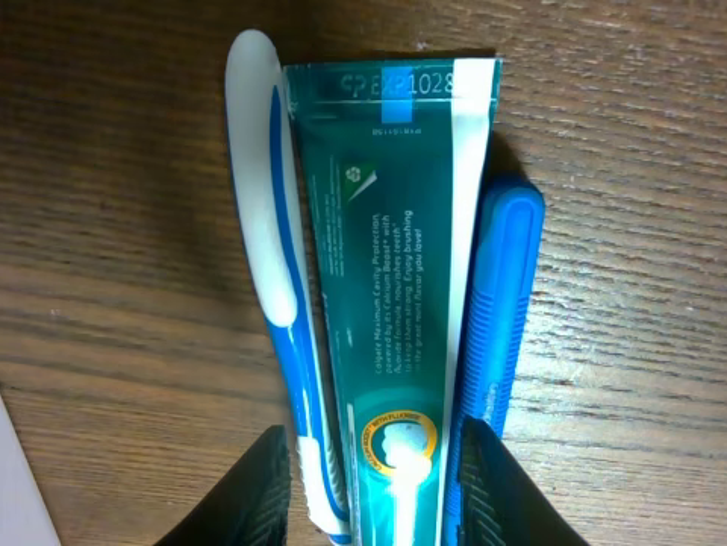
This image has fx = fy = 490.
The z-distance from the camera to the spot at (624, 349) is 4.4 inches.
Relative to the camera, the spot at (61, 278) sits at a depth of 4.0 inches.
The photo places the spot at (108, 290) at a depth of 4.0 inches.
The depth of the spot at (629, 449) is 5.0 inches.
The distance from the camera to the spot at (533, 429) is 4.9 inches.
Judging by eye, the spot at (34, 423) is 4.8 inches from the camera.
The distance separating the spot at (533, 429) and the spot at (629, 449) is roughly 1.1 inches.
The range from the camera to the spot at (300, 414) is 4.2 inches.
